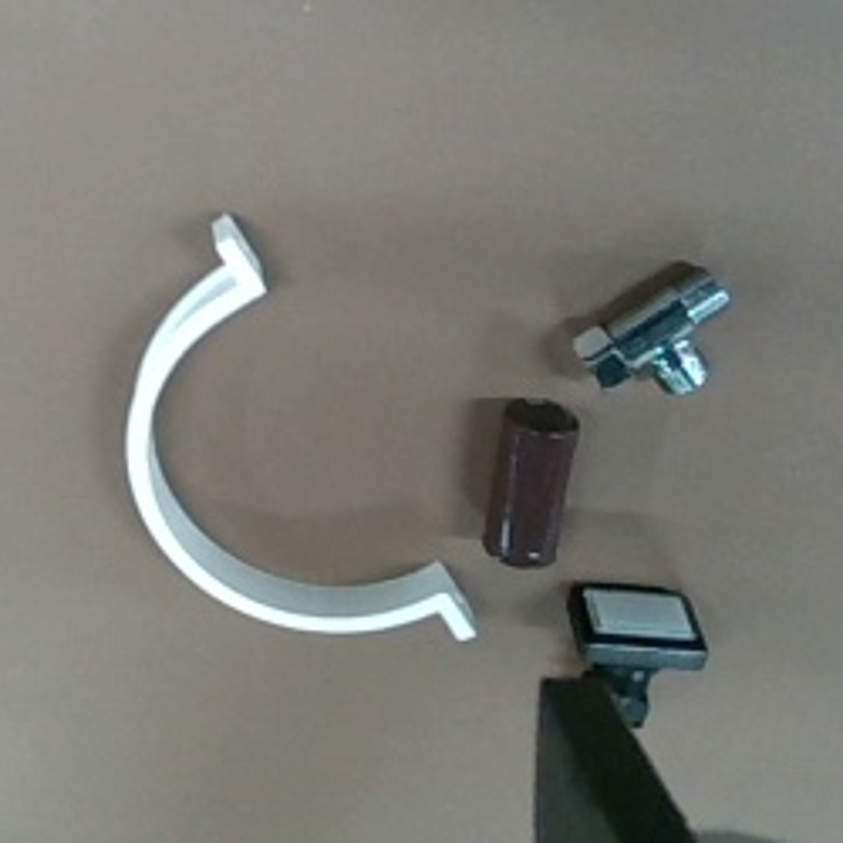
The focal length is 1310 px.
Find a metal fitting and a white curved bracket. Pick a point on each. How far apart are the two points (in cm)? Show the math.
Metal fitting: at (645, 335), depth ≈ 49.1 cm
White curved bracket: at (419, 595), depth ≈ 53.5 cm
Offset in the image plane ≈ 13.4 cm
Depth offset = 53.5 − 49.1 = 4.4 cm
Distance = √(offset in the image plane² + depth offset²) = √(13.4² + 4.4²) = 14.1 cm
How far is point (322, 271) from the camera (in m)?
0.503
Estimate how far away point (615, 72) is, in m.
0.474
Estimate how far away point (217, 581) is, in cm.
52.9
